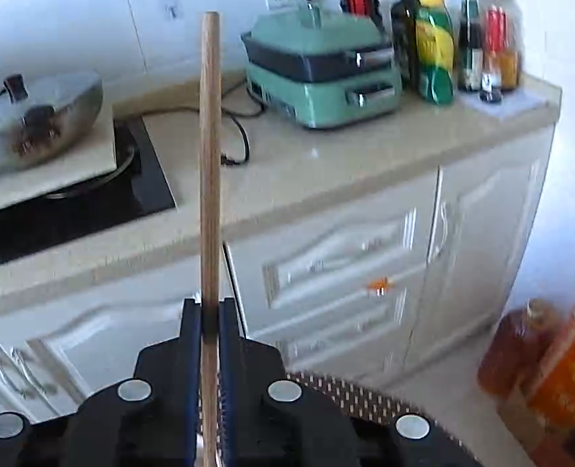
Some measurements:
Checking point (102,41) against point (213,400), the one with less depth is point (213,400).
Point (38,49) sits 789 millimeters from the camera.
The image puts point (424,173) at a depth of 694 millimeters.
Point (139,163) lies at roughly 733 millimeters from the camera.
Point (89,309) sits 567 millimeters from the camera.
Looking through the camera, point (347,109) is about 719 millimeters away.
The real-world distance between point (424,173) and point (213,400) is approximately 649 millimeters.
